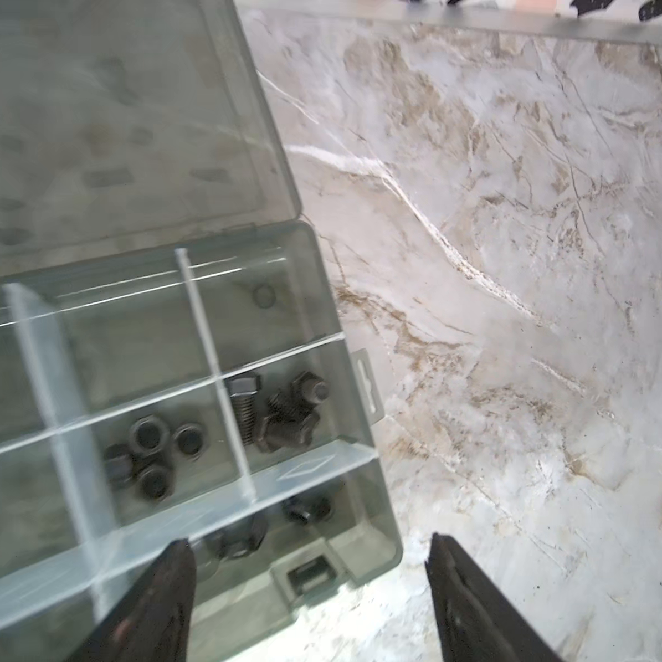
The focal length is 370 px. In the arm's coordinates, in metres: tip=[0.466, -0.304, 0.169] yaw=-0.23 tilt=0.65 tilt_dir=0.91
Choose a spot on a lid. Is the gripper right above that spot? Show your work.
Lid: at (9, 137)
Spot straight below the gripper: (250, 481)
Gap right in the image ~ -0.134 m
Gap up in the image ~ 0.181 m
Image right, in the arm's axes = (cos(yaw), sin(yaw)) = (cos(-0.23), sin(-0.23)) = (0.974, -0.228)
Image up, in the arm's axes = (-sin(yaw), cos(yaw)) = (0.228, 0.974)
Move = gap right * image right + gap up * image up = -0.134 * (0.974, -0.228) + 0.181 * (0.228, 0.974) = (-0.089, 0.207) m
Goal = tip + move = (0.466, -0.304) + (-0.089, 0.207) = (0.377, -0.097) m
Length of the move = sqrt((-0.089)**2 + 0.207**2) = 0.225 m
Lined up (within 0.02 m)? 0.225 >= 0.02, so no
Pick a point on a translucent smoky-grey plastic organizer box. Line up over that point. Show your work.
Translucent smoky-grey plastic organizer box: at (57, 257)
Spot straight below the gripper: (250, 481)
Gap right in the image ~ -0.106 m
Gap up in the image ~ 0.117 m
Image right, in the arm's axes = (cos(yaw), sin(yaw)) = (cos(-0.23), sin(-0.23)) = (0.974, -0.228)
Image up, in the arm's axes = (-sin(yaw), cos(yaw)) = (0.228, 0.974)
Move = gap right * image right + gap up * image up = -0.106 * (0.974, -0.228) + 0.117 * (0.228, 0.974) = (-0.077, 0.138) m
Goal = tip + move = (0.466, -0.304) + (-0.077, 0.138) = (0.389, -0.166) m
Length of the move = sqrt((-0.077)**2 + 0.138**2) = 0.158 m
Lined up already (within 0.02 m)? 0.158 >= 0.02, so no
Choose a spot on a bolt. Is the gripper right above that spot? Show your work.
Bolt: at (245, 384)
Spot straight below the gripper: (250, 481)
Gap right in the image ~ 0.000 m
Gap up in the image ~ 0.047 m
Image right, in the arm's axes = (cos(yaw), sin(yaw)) = (cos(-0.23), sin(-0.23)) = (0.974, -0.228)
Image up, in the arm's axes = (-sin(yaw), cos(yaw)) = (0.228, 0.974)
Move = gap right * image right + gap up * image up = 0.000 * (0.974, -0.228) + 0.047 * (0.228, 0.974) = (0.011, 0.046) m
Goal = tip + move = (0.466, -0.304) + (0.011, 0.046) = (0.477, -0.258) m
Length of the move = sqrt(0.011**2 + 0.046**2) = 0.047 m
Lined up (within 0.02 m)? 0.047 >= 0.02, so no
